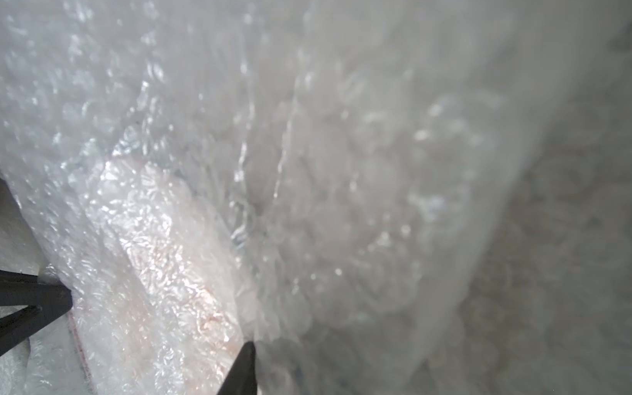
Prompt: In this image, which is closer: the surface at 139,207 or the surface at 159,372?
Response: the surface at 139,207

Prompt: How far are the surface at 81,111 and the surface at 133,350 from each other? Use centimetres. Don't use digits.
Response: thirteen centimetres

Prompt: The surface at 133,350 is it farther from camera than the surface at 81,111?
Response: yes

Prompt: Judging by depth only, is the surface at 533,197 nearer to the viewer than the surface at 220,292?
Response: yes

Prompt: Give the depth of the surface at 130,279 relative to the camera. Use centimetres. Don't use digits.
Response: thirteen centimetres

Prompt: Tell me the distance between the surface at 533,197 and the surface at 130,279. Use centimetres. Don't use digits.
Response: seventeen centimetres

